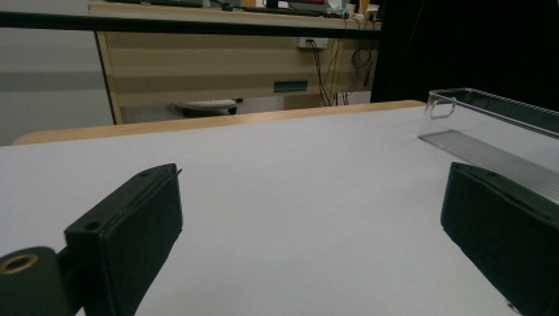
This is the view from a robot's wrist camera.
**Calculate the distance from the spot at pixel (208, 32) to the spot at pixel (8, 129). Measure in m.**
0.914

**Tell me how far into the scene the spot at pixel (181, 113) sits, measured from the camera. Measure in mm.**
2066

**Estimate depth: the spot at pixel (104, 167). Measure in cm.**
31.2

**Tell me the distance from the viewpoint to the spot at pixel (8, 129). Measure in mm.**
1146

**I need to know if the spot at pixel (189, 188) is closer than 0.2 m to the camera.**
no

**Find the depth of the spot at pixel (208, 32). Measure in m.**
1.019

